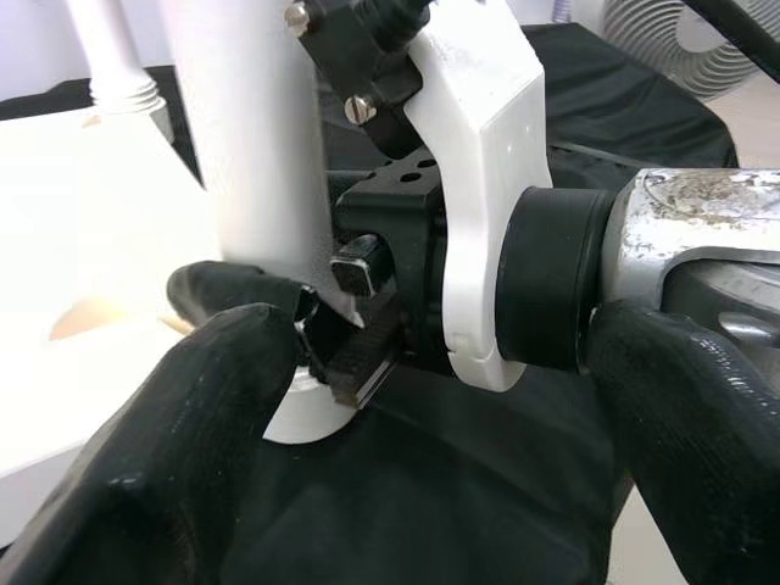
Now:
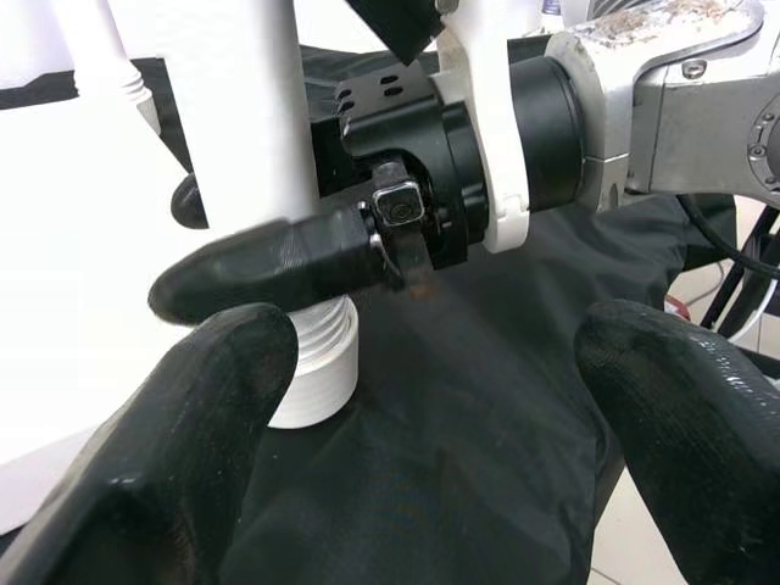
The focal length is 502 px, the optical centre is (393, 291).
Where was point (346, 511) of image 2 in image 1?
[359, 516]
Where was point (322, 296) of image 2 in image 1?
moved
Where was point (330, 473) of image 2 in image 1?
[343, 478]
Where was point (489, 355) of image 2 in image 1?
hidden
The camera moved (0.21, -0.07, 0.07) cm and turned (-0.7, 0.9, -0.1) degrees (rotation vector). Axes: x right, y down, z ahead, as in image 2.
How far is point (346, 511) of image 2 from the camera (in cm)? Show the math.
Match in image 1: (359, 516)
Lens distortion: small
With the camera's turn undone = (359, 516) rotated by (0.7, -0.9, 0.1) degrees = (351, 509)
Parallax in x = 351 − 346 = 5 px, too small to triangulate
Depth ≈ 19.2 cm
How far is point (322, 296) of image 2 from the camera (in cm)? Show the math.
Match in image 1: it moved, so can't triangulate
Depth ≈ 14.1 cm
